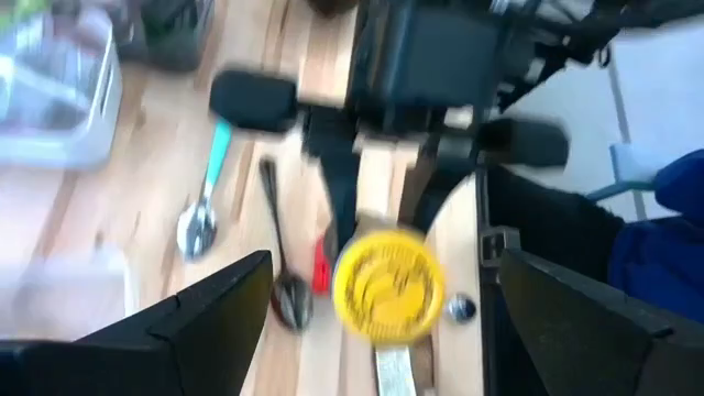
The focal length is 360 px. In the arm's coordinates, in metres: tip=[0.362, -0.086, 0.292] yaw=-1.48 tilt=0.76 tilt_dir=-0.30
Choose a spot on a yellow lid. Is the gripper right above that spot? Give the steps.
Yellow lid: at (389, 276)
Going straight down, the gripper lands at: (347, 279)
Offset right in the image ≈ 0.017 m
Offset up in the image ≈ 0.001 m
Image right, in the arm's axes = (cos(yaw), sin(yaw)) = (cos(-1.48), sin(-1.48)) = (0.091, -0.996)
Image up, in the arm's axes = (-sin(yaw), cos(yaw)) = (0.996, 0.091)
Move = offset right × image right + offset up × image up = 0.017 × (0.091, -0.996) + 0.001 × (0.996, 0.091) = (0.003, -0.017) m
Target = tip + move = (0.362, -0.086) + (0.003, -0.017) = (0.365, -0.103) m
Distance to move = √(0.003² + (-0.017)²) = 0.017 m
Lined up (within 0.02 m)? 0.017 < 0.02, so yes
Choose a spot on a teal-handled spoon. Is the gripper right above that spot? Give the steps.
Teal-handled spoon: at (196, 229)
Going straight down, the gripper lands at: (347, 279)
Offset right in the image ≈ -0.085 m
Offset up in the image ≈ 0.080 m
Image right, in the arm's axes = (cos(yaw), sin(yaw)) = (cos(-1.48), sin(-1.48)) = (0.091, -0.996)
Image up, in the arm's axes = (-sin(yaw), cos(yaw)) = (0.996, 0.091)
Move = offset right × image right + offset up × image up = -0.085 × (0.091, -0.996) + 0.080 × (0.996, 0.091) = (0.072, 0.092) m
Target = tip + move = (0.362, -0.086) + (0.072, 0.092) = (0.434, 0.006) m
Distance to move = √(0.072² + 0.092²) = 0.117 m
Lined up (within 0.02 m)? 0.117 ≥ 0.02, so no
